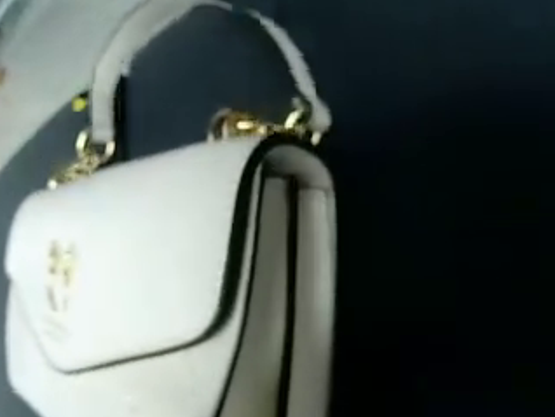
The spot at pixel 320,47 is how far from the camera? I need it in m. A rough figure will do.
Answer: 0.16 meters
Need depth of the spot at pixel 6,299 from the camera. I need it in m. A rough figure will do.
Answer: 0.31 meters
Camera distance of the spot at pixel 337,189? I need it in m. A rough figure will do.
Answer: 0.15 meters
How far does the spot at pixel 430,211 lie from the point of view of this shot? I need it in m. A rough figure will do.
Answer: 0.13 meters
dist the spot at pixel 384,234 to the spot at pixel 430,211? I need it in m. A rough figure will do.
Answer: 0.02 meters
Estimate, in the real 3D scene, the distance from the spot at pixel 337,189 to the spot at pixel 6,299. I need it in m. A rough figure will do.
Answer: 0.37 meters
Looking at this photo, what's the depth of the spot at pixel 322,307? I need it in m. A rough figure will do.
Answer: 0.14 meters
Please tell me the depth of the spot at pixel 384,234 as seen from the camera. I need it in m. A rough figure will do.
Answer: 0.14 meters
